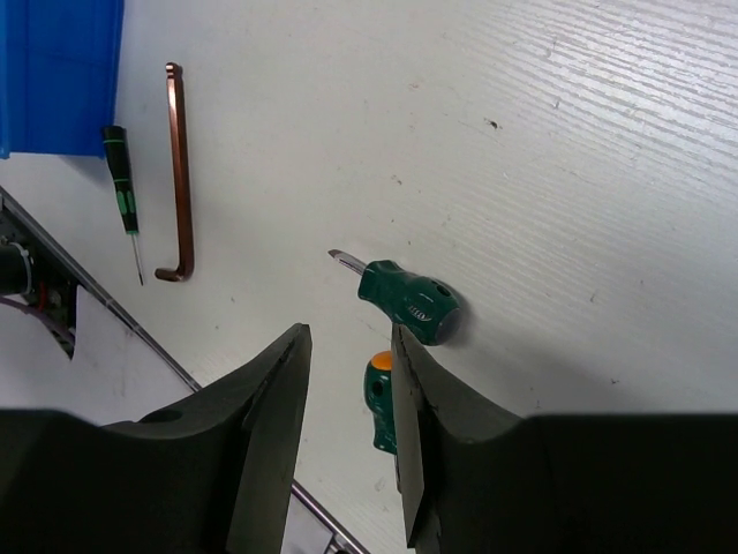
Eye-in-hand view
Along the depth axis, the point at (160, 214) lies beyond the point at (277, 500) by 0.303 metres.
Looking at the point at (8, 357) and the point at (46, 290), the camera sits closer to the point at (46, 290).
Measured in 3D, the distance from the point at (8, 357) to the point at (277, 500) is 0.801 metres.
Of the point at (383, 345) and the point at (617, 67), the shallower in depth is the point at (617, 67).
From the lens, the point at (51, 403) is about 0.622 metres away.
